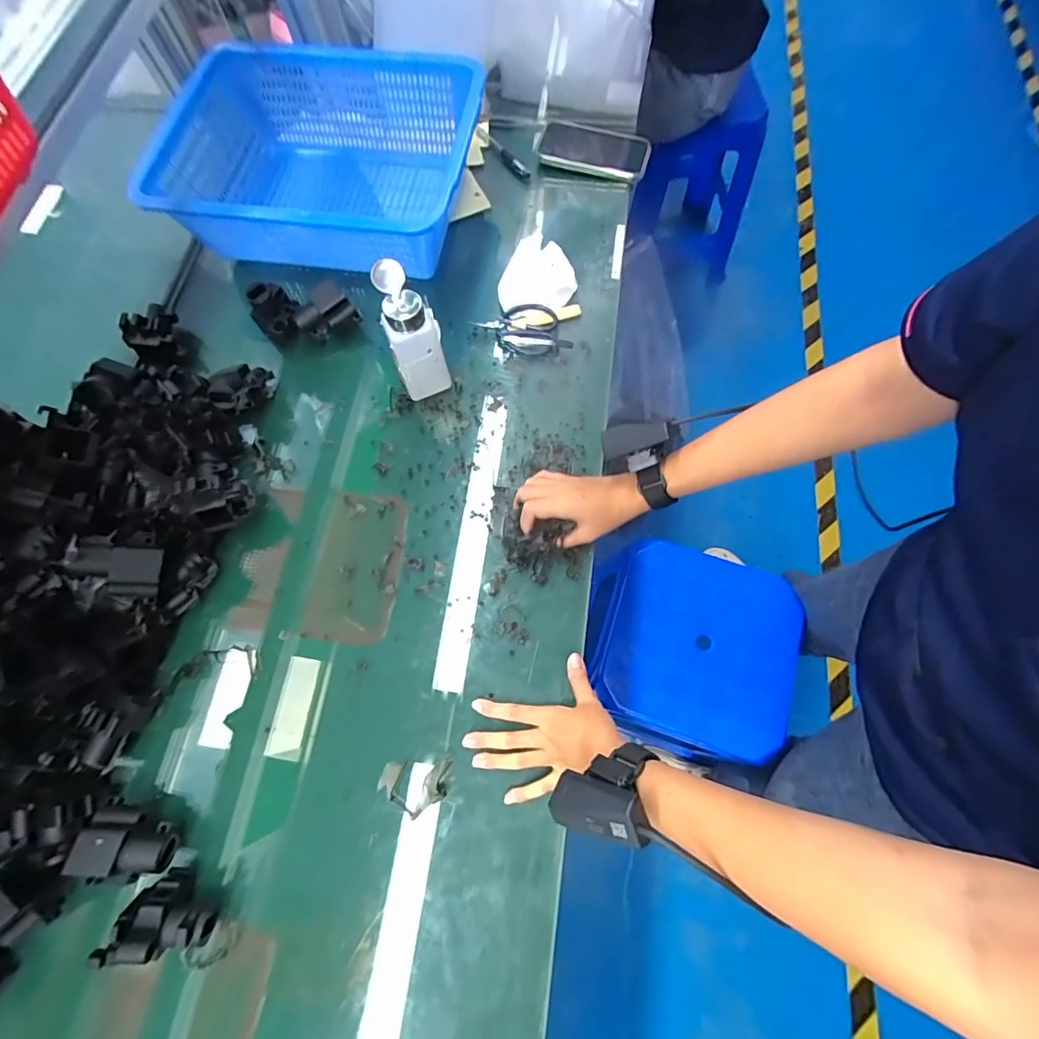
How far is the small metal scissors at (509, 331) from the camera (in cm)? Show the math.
Opposite edges: (470, 322), (558, 322)
Real size across the view ≈ 11.5 cm
Apparent size = 558 - 470 = 88 px
Focal length ≈ 480 px
Depth = focal length * real size / apparent size = 480 * 11.5 / 88 = 62.7 cm
